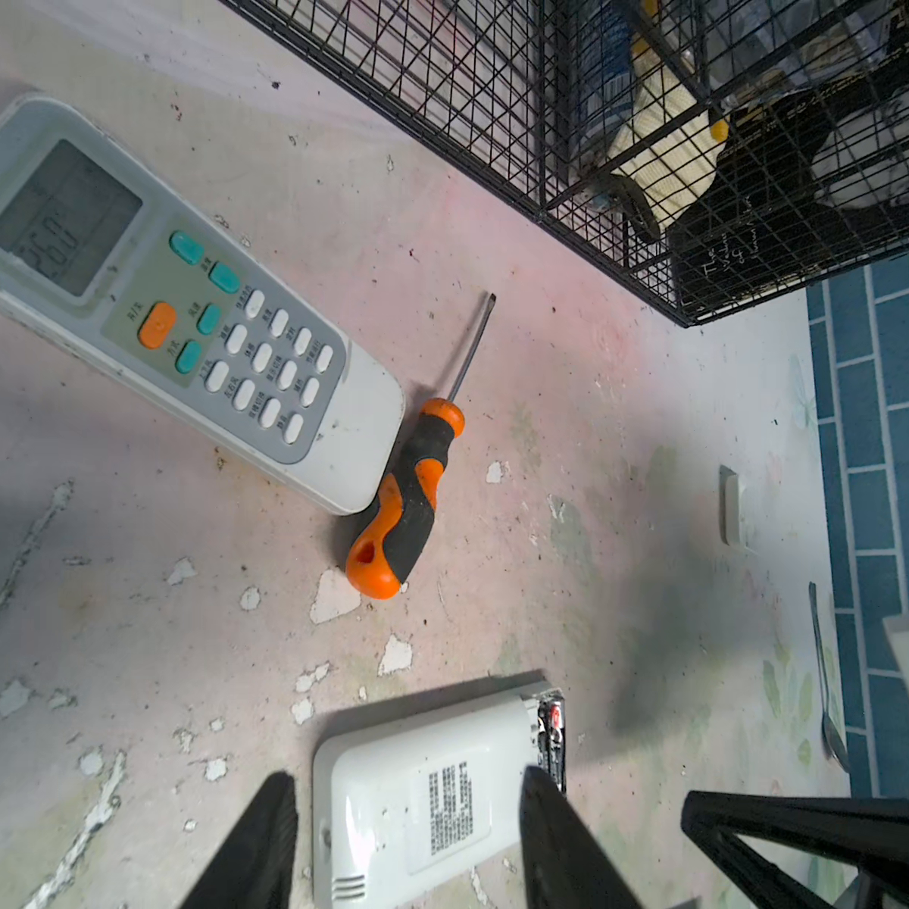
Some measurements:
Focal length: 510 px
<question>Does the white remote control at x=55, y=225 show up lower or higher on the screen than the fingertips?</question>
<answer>higher</answer>
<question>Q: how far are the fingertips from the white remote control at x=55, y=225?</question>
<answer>15.1 centimeters</answer>
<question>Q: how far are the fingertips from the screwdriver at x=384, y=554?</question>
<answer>8.6 centimeters</answer>
